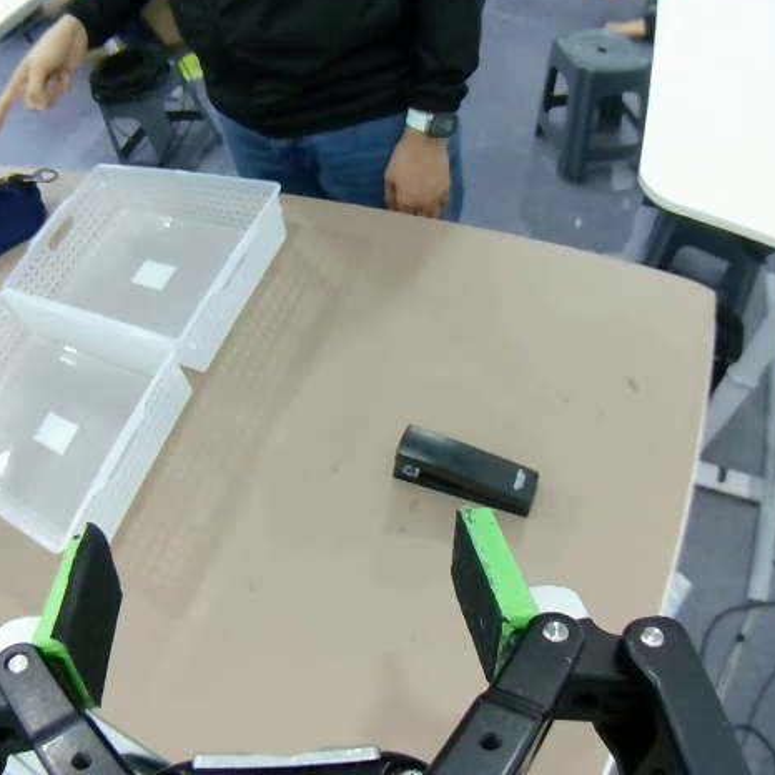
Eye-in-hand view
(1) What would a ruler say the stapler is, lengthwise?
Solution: roughly 11 cm
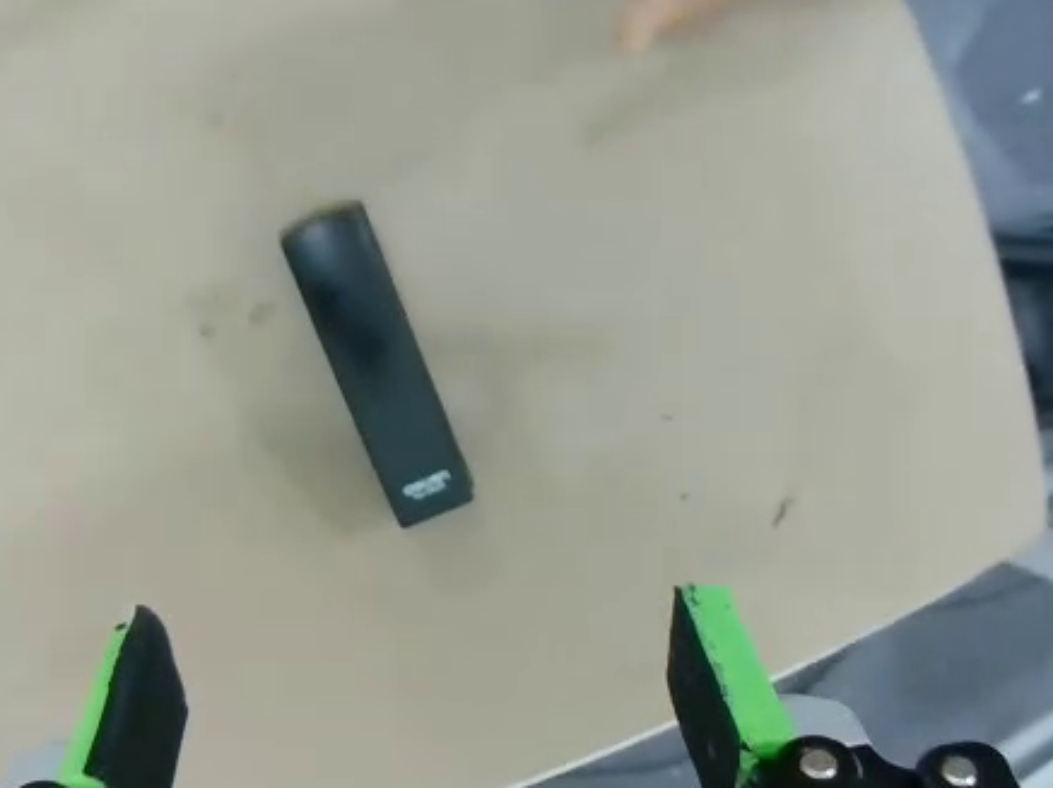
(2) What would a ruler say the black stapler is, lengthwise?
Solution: roughly 11 cm
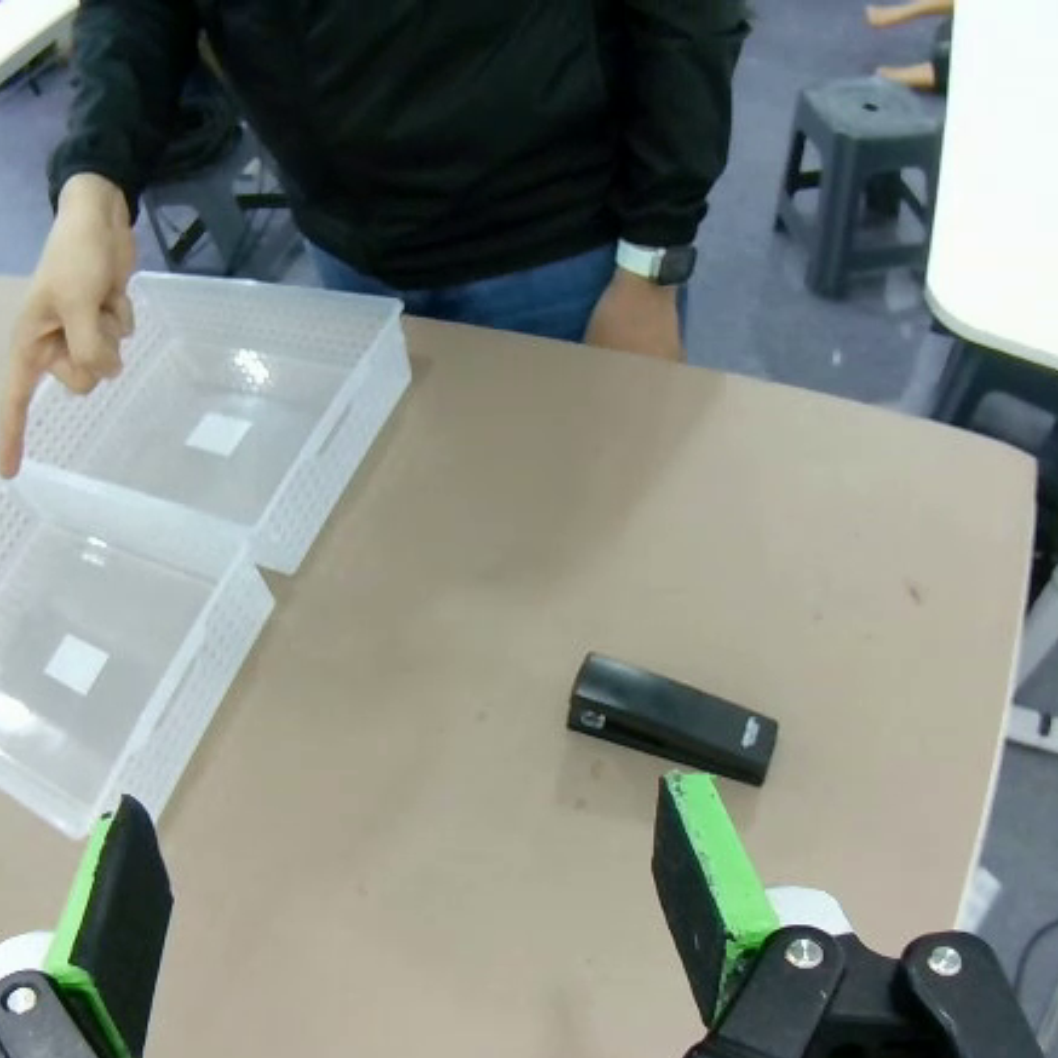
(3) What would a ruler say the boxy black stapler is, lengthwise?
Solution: roughly 11 cm
